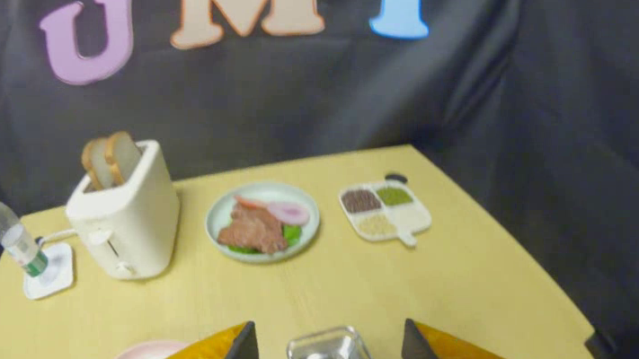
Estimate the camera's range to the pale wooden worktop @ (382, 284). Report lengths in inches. 16.7 in
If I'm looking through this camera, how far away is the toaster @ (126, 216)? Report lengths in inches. 12.9 in
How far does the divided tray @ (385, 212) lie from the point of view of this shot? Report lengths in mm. 570 mm
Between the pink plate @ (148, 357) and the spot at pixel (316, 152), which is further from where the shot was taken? the spot at pixel (316, 152)
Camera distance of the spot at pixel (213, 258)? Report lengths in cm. 45.4 cm
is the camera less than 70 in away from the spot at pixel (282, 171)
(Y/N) Y
